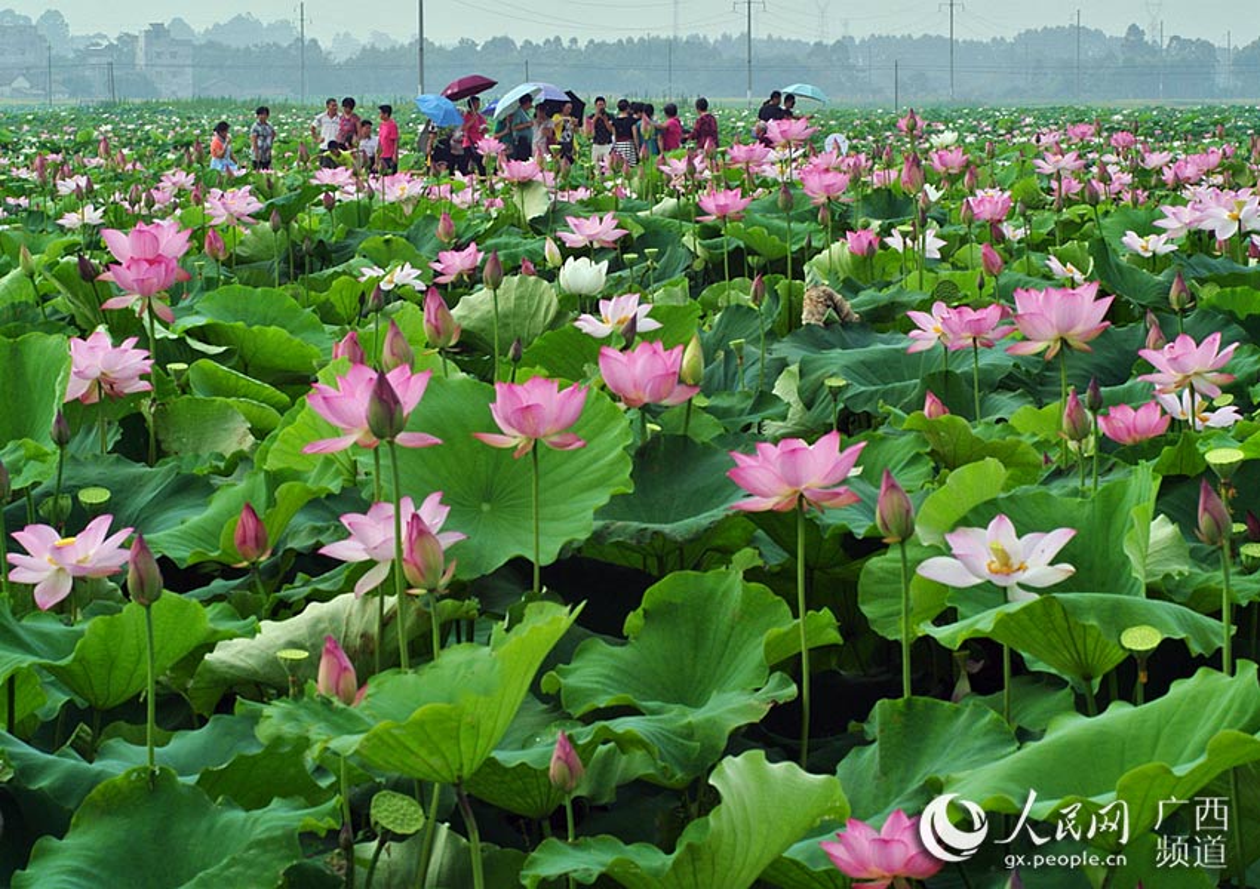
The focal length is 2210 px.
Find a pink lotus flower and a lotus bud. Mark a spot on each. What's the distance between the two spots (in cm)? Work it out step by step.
Pink lotus flower: at (1001, 559), depth ≈ 291.3 cm
Lotus bud: at (424, 557), depth ≈ 289.0 cm
Gap across the image ≈ 75.9 cm
Depth gap = 291.3 − 289.0 = 2.3 cm
Total distance = √(gap across the image² + depth gap²) = √(75.9² + 2.3²) = 75.9 cm
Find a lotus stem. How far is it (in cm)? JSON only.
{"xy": [802, 631], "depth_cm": 295.1}
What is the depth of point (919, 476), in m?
3.701
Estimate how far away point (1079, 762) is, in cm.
263.3
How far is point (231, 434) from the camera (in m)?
4.376
